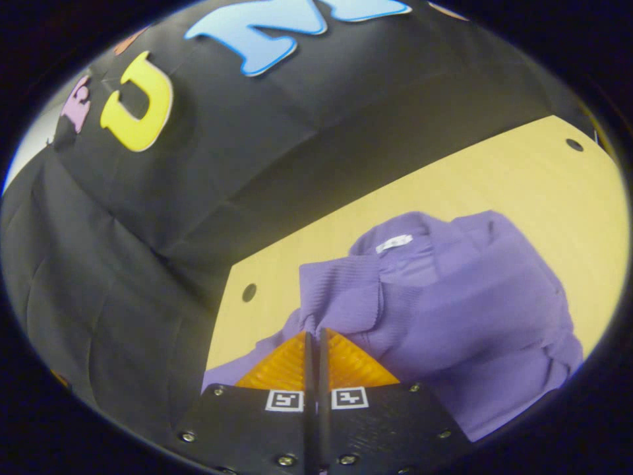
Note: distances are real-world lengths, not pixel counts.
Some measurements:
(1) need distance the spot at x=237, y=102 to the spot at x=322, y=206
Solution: 349mm
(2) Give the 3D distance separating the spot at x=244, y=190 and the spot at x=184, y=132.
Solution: 236mm
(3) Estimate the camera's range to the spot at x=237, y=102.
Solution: 328mm
